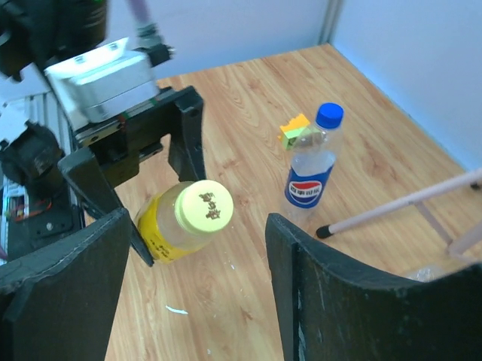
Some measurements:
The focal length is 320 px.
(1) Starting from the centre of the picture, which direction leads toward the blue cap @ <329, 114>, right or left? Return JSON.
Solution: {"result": "right"}
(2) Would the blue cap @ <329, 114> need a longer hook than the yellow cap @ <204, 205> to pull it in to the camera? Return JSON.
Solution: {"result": "yes"}
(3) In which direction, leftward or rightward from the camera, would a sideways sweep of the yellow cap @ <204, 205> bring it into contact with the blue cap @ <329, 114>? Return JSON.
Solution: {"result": "rightward"}
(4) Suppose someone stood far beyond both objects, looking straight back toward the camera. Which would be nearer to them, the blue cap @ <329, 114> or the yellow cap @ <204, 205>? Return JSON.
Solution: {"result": "the blue cap"}
